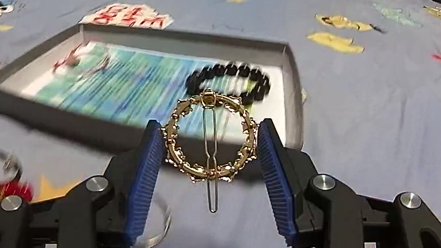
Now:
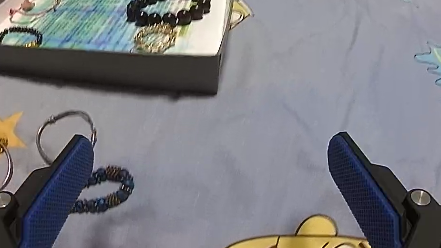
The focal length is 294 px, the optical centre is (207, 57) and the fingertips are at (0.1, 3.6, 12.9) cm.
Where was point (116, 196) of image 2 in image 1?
out of view
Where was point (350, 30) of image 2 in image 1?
[397, 113]
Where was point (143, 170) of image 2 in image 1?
out of view
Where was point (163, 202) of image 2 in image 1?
out of view
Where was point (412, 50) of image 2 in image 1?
out of view
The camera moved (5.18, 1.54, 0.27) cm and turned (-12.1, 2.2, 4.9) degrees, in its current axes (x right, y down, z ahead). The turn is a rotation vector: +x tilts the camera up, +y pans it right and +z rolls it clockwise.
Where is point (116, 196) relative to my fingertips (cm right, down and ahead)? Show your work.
In image 1: out of view, so can't triangulate
Depth by eye ≈ 14.8 cm
Right of the camera ≈ -5.1 cm
Down from the camera ≈ 7.9 cm
From the fingertips = (right, down, depth) - fingertips = (-5.1, 7.9, 14.8) - (0.1, 3.6, 12.9) = (-5.2, 4.3, 1.9) cm
Between the fingers? no
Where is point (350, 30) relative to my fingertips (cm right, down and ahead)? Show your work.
In image 1: (397, 113)
Lens distortion: too large to triangulate
Depth by eye ≈ 28.5 cm
Right of the camera ≈ 15.1 cm
Down from the camera ≈ -2.8 cm
From the fingertips = (right, down, depth) - fingertips = (15.1, -2.8, 28.5) - (0.1, 3.6, 12.9) = (15.0, -6.4, 15.6) cm
Between the fingers? no
